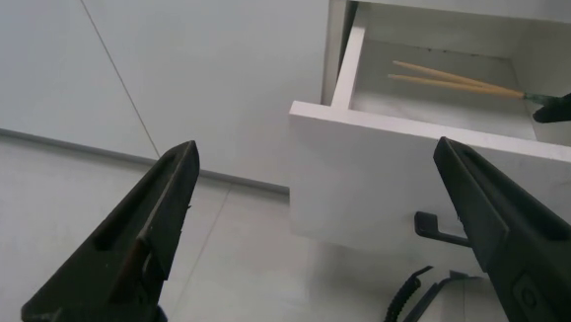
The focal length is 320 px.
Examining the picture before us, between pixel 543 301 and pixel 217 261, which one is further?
pixel 217 261

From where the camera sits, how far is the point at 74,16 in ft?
1.580

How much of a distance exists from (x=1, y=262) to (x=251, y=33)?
28.65 inches

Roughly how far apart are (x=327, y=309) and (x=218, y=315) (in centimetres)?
20.9

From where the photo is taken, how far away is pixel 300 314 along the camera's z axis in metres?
0.594

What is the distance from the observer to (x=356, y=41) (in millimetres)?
348

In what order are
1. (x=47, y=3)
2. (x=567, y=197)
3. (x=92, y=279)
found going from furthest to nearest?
(x=47, y=3) > (x=567, y=197) > (x=92, y=279)

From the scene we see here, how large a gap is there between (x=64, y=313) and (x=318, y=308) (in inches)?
23.82

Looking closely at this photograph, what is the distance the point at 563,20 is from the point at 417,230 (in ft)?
0.891

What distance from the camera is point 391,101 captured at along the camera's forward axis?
1.668ft

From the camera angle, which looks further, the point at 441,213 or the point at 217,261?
the point at 217,261

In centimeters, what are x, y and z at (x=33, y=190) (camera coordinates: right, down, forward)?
(-62.4, 7.2, 78.8)

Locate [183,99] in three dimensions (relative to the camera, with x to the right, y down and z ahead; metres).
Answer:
(-0.176, -0.106, 0.554)

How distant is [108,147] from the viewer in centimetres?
73.9

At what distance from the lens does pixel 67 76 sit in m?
0.590

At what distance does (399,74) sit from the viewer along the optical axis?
21.96 inches

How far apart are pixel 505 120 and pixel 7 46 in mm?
854

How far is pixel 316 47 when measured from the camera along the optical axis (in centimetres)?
41.8

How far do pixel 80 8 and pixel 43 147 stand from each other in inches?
22.53

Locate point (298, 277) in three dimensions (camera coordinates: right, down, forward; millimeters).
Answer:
(25, 236, 642)

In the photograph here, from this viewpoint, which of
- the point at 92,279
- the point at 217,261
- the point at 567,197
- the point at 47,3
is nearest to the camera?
the point at 92,279

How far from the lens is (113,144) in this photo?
0.722 m

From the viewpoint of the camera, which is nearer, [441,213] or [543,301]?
[543,301]
